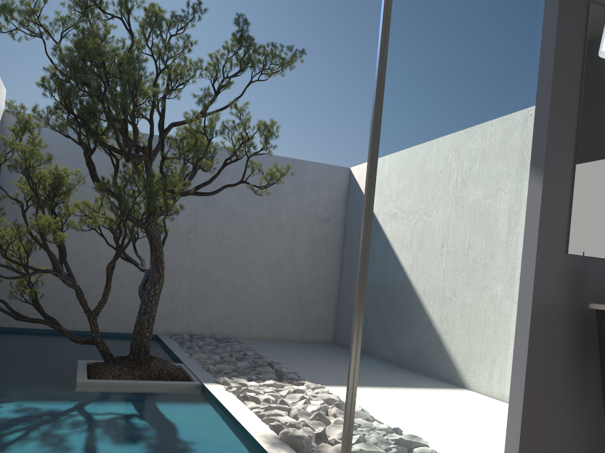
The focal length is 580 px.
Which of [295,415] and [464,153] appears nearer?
[464,153]

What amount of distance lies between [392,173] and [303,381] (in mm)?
2960

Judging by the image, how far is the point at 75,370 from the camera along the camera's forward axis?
512 centimetres

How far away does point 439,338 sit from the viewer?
2756mm

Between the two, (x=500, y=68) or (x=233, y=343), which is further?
(x=233, y=343)

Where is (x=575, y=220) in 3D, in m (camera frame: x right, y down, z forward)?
(1.37, -0.03, 2.92)

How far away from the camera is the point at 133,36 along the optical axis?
4.48 metres

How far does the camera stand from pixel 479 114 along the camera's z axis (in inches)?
114

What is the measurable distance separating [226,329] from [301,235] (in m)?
1.81

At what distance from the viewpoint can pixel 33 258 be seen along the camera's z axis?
748 cm

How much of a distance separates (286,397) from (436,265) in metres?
2.19

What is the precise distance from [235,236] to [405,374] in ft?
19.6

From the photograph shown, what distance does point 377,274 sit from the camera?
265 cm

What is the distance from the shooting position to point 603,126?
9.86 feet

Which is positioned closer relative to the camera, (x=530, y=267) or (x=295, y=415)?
(x=530, y=267)

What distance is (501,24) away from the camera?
2.96 meters

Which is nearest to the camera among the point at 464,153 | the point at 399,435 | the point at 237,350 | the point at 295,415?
the point at 399,435

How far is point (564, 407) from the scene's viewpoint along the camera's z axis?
9.38 feet

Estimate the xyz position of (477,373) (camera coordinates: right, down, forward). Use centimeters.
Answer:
(87, 73, 282)

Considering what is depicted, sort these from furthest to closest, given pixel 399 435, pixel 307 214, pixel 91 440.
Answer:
1. pixel 307 214
2. pixel 91 440
3. pixel 399 435

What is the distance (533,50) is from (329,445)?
2.39 metres

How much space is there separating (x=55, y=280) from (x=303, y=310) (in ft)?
11.5

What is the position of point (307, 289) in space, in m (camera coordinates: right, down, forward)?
(0.08, 0.96, 8.78)
